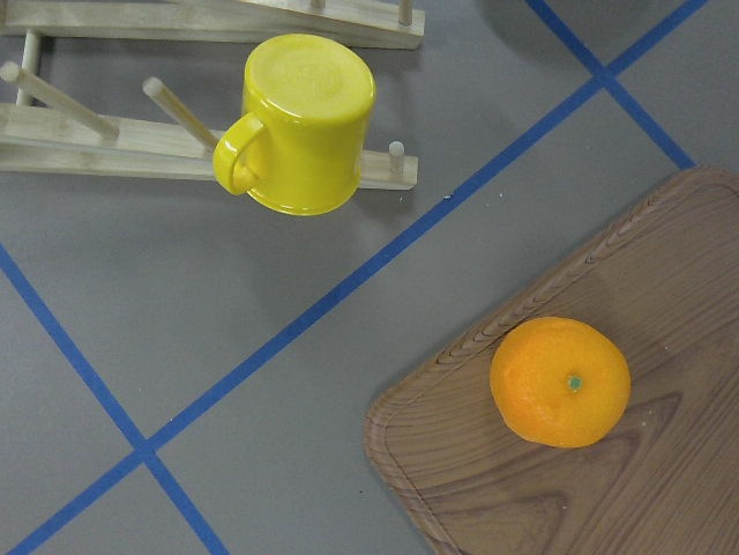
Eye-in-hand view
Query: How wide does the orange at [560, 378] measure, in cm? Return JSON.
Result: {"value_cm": 7.4}
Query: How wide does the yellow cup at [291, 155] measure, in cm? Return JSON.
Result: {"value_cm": 6.4}
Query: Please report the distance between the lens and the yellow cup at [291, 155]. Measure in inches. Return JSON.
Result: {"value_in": 10.6}
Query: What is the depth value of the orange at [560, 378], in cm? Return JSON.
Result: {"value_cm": 28.3}
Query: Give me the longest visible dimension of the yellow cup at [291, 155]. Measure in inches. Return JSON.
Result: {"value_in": 3.6}
